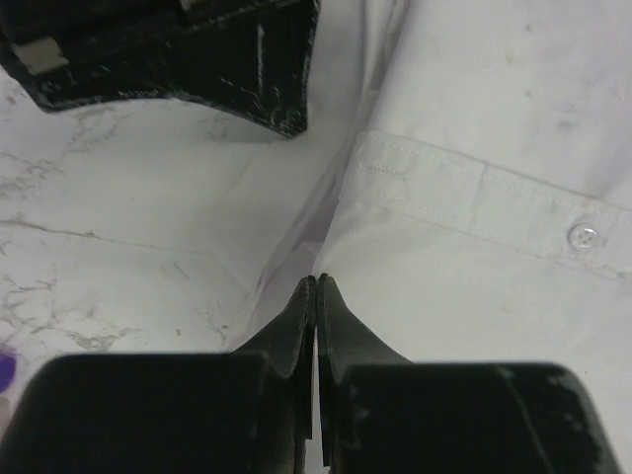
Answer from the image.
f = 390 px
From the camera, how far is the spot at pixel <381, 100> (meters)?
0.191 meters
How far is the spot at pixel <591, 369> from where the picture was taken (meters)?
0.205 meters
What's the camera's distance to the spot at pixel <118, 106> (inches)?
9.1 inches
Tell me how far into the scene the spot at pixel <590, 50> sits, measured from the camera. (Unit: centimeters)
18.3 centimeters
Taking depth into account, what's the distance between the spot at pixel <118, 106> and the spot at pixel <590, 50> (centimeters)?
25.4 centimeters
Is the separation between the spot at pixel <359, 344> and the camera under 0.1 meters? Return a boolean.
True
